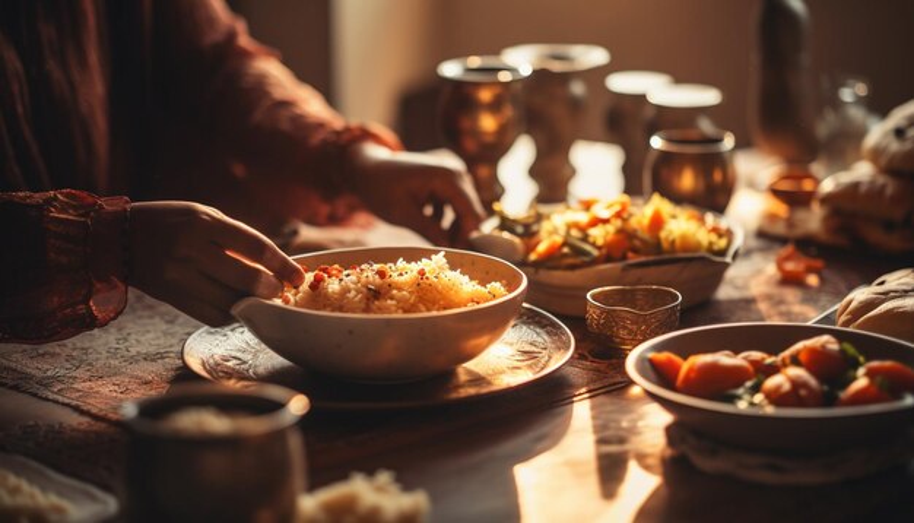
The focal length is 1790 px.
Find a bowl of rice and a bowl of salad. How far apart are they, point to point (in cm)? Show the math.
Bowl of rice: pixel (390, 311), depth ~ 120.2 cm
Bowl of salad: pixel (613, 247), depth ~ 141.3 cm
Gap across the image ~ 17.5 cm
Depth gap = 141.3 - 120.2 = 21.1 cm
Total distance = sqrt(gap across the image**2 + depth gap**2) = sqrt(17.5**2 + 21.1**2) = 27.4 cm
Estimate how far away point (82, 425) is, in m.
1.187
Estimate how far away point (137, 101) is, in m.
1.709
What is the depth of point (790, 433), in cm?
108.2
